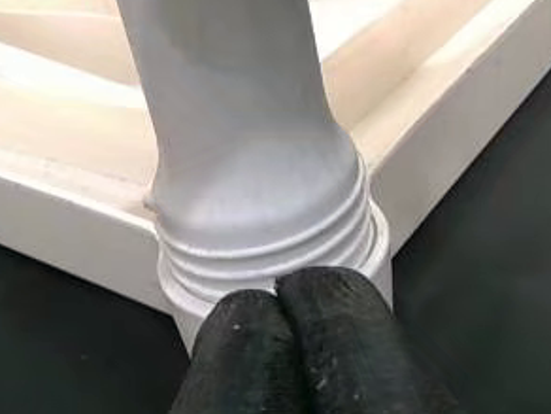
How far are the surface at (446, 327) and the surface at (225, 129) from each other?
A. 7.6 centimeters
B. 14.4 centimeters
A.
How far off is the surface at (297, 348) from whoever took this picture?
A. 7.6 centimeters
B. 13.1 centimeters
A.
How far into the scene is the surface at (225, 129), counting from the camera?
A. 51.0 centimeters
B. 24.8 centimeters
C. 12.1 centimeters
C.
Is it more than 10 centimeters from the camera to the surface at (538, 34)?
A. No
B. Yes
B.
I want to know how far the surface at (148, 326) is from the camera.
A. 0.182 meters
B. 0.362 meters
A.
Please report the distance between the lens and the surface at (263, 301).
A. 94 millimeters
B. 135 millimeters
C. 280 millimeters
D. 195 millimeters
A.
